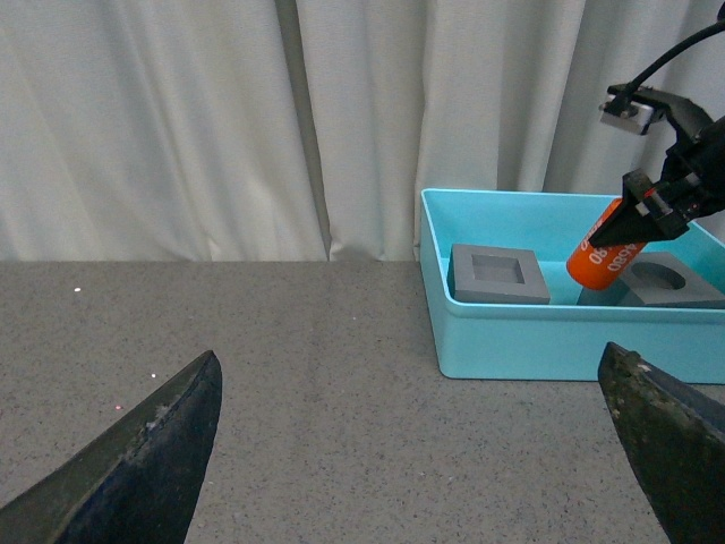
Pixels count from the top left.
(1) Taking depth into account, what's the distance between the blue box @ column 544, row 336 and pixel column 247, row 313?
Solution: 32.3 centimeters
(2) The blue box @ column 544, row 336 closer than 80 centimeters to the lens?
Solution: yep
(3) Estimate the camera's range to pixel column 269, row 368.
Solution: 45.7 centimeters
